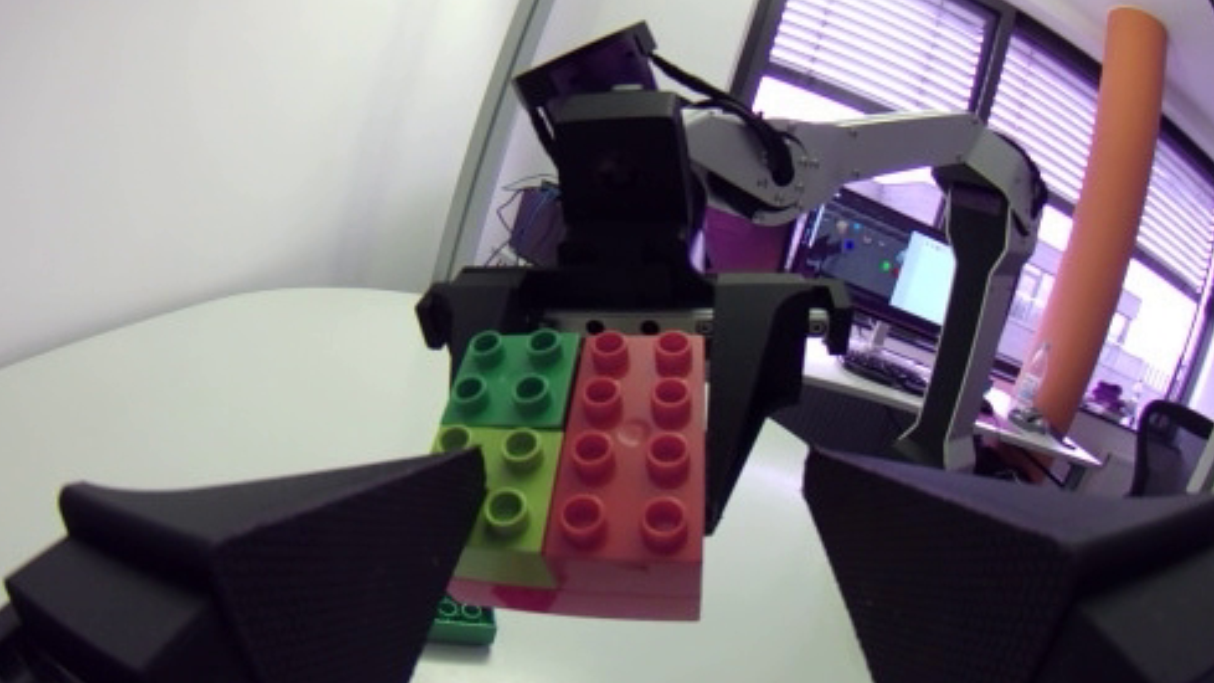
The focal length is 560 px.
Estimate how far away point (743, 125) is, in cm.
29.3
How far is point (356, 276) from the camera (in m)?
1.054
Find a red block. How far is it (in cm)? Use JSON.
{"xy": [624, 532], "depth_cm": 10.4}
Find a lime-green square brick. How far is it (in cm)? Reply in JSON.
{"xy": [502, 557], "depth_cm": 10.3}
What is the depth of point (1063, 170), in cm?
208.9
